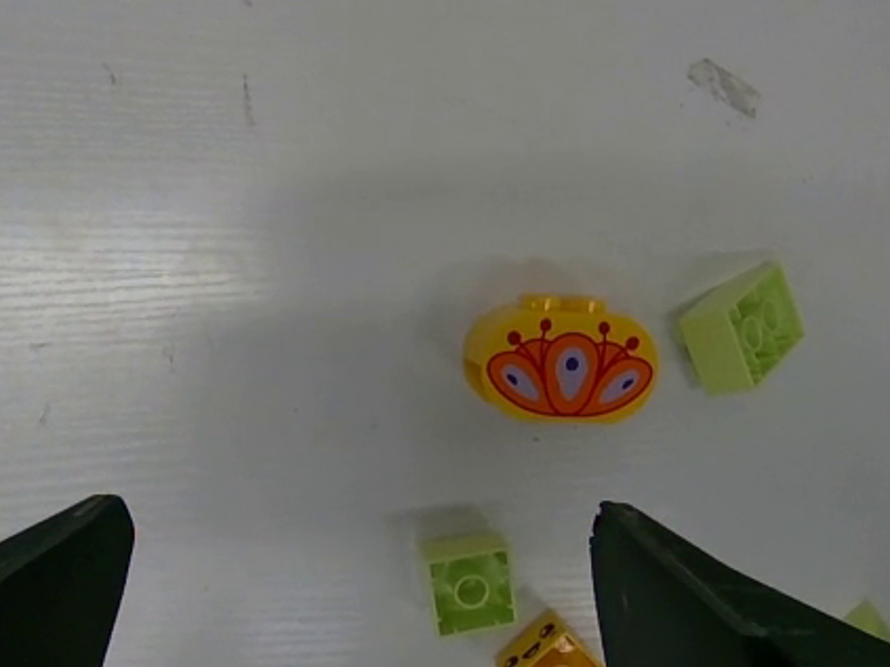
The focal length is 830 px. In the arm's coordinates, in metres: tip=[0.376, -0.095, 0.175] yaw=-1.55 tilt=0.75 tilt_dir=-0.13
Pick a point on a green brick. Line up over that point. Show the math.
Green brick: at (468, 567)
Spot straight below the gripper: (308, 409)
Error right in the image ≈ 0.057 m
Error up in the image ≈ -0.057 m
Image right, in the arm's axes = (cos(yaw), sin(yaw)) = (cos(-1.55), sin(-1.55)) = (0.021, -1.000)
Image up, in the arm's axes = (-sin(yaw), cos(yaw)) = (1.000, 0.021)
Move = error right · image right + error up · image up = 0.057 · (0.021, -1.000) + (-0.057) · (1.000, 0.021) = (-0.056, -0.058) m
Goal = tip + move = (0.376, -0.095) + (-0.056, -0.058) = (0.320, -0.153) m
Length of the move = √((-0.056)² + (-0.058)²) = 0.081 m
Lined up before the move (within 0.02 m)? 0.081 ≥ 0.02, so no
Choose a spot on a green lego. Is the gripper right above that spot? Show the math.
Green lego: at (743, 329)
Spot straight below the gripper: (308, 409)
Error right in the image ≈ 0.153 m
Error up in the image ≈ 0.031 m
Image right, in the arm's axes = (cos(yaw), sin(yaw)) = (cos(-1.55), sin(-1.55)) = (0.021, -1.000)
Image up, in the arm's axes = (-sin(yaw), cos(yaw)) = (1.000, 0.021)
Move = error right · image right + error up · image up = 0.153 · (0.021, -1.000) + 0.031 · (1.000, 0.021) = (0.034, -0.152) m
Goal = tip + move = (0.376, -0.095) + (0.034, -0.152) = (0.410, -0.247) m
Length of the move = √(0.034² + (-0.152)²) = 0.156 m
Lined up (within 0.02 m)? 0.156 ≥ 0.02, so no
